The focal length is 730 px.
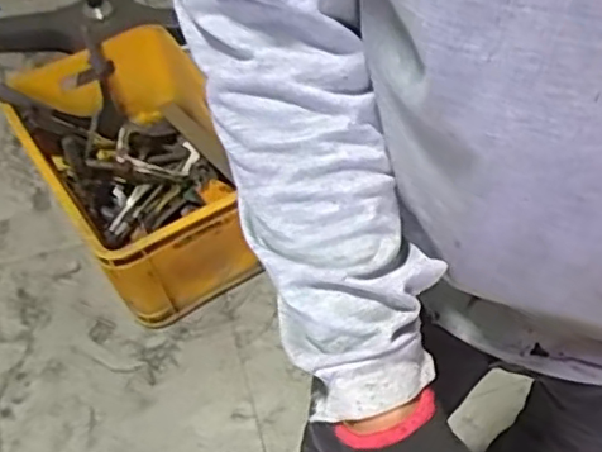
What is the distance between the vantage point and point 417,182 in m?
0.362

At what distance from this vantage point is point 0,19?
91.26 inches

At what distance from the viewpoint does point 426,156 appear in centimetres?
33.7

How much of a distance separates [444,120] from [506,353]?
243 mm

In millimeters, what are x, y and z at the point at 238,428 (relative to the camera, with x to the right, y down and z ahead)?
(-115, 393, 1414)

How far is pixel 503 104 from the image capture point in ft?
0.847

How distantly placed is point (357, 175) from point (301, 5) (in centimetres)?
8.2

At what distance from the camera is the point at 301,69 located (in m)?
0.353

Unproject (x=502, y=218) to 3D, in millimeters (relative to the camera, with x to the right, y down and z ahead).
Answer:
(92, -4, 319)

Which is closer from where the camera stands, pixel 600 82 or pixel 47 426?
pixel 600 82

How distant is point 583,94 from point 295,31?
0.164 m

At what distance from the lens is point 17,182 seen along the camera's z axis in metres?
1.866

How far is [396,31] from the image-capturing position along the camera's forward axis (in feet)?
1.073

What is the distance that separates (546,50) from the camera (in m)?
0.233

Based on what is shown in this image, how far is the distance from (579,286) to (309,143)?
5.95 inches

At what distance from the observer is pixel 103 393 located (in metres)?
1.488

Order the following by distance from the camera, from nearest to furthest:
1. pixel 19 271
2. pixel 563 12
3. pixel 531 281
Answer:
1. pixel 563 12
2. pixel 531 281
3. pixel 19 271

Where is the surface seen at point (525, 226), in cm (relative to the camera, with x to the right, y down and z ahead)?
(10.2, 0.0, 31.9)

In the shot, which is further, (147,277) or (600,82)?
(147,277)

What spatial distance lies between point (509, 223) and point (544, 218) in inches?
0.72

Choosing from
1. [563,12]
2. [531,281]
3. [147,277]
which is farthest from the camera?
[147,277]

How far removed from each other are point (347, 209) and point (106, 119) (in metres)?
1.430
